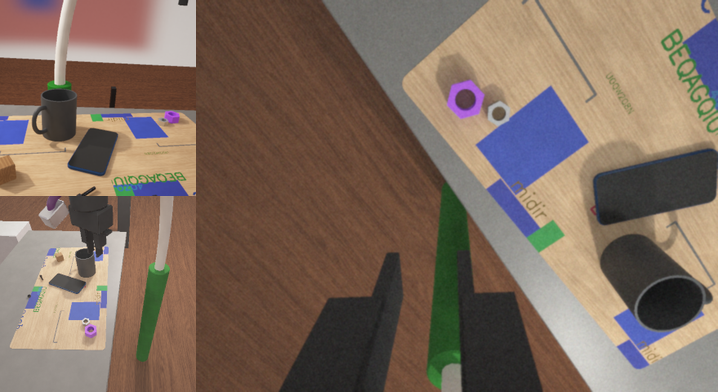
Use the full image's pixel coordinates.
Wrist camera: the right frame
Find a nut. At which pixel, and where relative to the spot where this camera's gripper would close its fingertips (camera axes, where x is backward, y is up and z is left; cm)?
(473, 107), offset (-26.3, 13.1, -3.0)

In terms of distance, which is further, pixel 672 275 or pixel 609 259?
pixel 609 259

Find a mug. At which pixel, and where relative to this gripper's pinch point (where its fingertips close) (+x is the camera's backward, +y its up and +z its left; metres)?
[644, 268], offset (-0.281, -0.059, -0.237)

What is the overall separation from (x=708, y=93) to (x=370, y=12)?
1.340ft

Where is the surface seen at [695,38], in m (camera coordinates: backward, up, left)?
(-0.384, 0.180, -0.272)

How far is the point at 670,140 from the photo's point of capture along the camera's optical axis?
1.400 feet

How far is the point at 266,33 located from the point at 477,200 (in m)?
1.074

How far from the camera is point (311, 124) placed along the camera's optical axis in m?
1.219

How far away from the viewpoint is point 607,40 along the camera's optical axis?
384mm

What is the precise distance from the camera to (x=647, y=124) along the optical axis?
419 millimetres

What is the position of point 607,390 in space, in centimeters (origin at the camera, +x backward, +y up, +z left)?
(-58.8, -33.9, -26.3)

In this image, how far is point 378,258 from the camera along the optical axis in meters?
1.428

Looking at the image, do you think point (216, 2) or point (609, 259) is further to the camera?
point (216, 2)

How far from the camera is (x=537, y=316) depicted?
1553 mm

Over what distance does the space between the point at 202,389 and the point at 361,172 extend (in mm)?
1456

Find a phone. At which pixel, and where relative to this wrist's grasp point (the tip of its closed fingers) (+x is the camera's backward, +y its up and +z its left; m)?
(656, 186), offset (-0.315, 0.041, -0.271)

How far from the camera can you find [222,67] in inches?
45.14

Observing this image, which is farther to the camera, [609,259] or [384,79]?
[609,259]

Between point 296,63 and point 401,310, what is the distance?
3.551ft

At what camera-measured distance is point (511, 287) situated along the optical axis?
149.2 cm
